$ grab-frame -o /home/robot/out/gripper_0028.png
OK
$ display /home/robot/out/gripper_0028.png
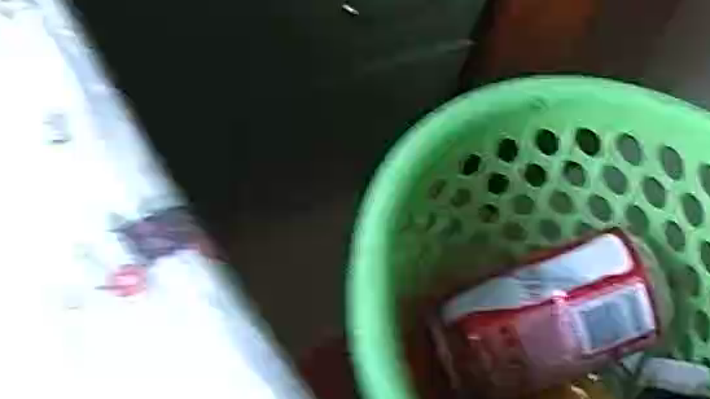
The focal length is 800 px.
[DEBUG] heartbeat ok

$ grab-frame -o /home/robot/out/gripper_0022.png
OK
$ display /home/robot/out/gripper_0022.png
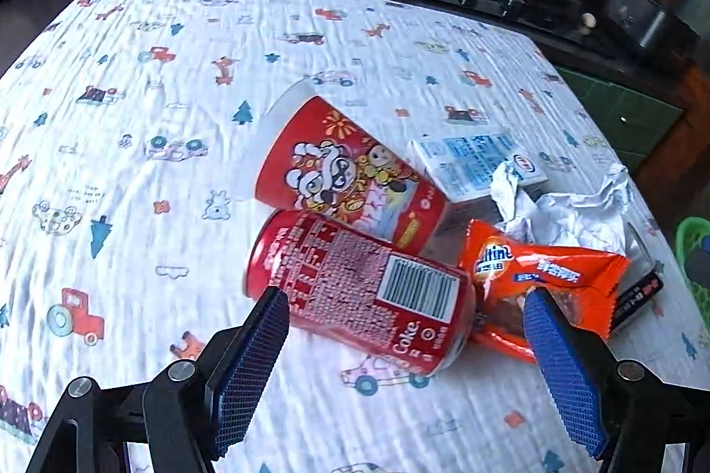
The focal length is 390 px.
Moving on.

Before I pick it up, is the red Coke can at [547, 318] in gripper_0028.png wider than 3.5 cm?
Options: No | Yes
Yes
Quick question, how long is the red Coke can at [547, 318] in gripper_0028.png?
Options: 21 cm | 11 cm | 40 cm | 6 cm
11 cm
